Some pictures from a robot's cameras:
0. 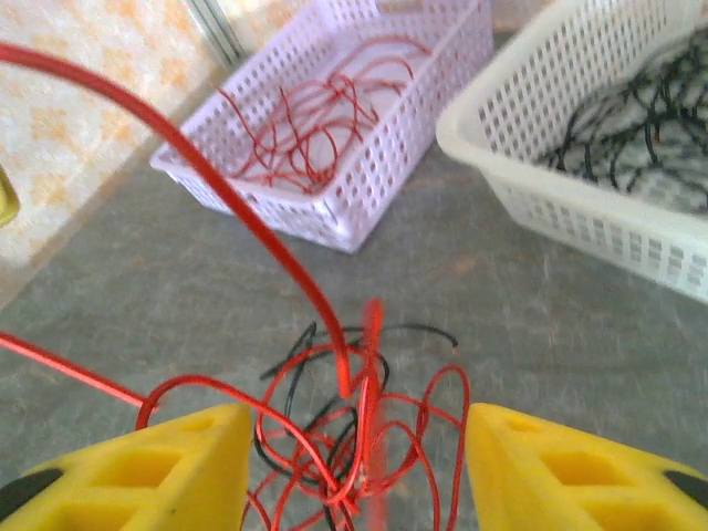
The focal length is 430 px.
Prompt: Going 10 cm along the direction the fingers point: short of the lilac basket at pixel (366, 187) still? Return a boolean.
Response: true

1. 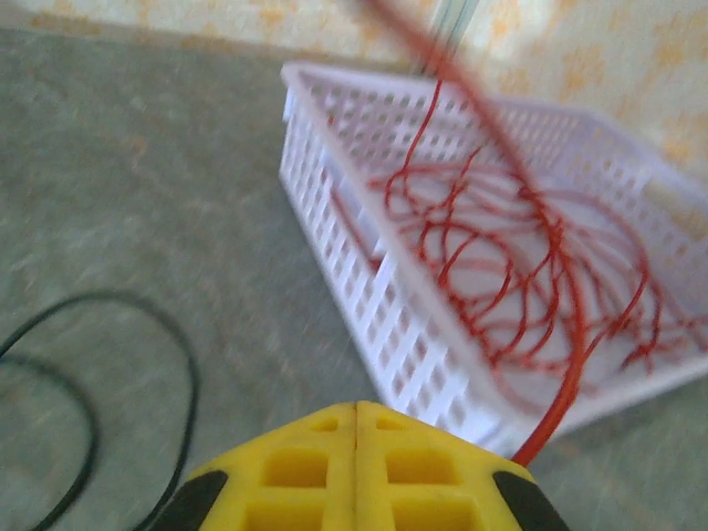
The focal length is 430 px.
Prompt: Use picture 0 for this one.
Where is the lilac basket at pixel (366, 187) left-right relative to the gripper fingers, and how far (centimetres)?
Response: right by 0.6

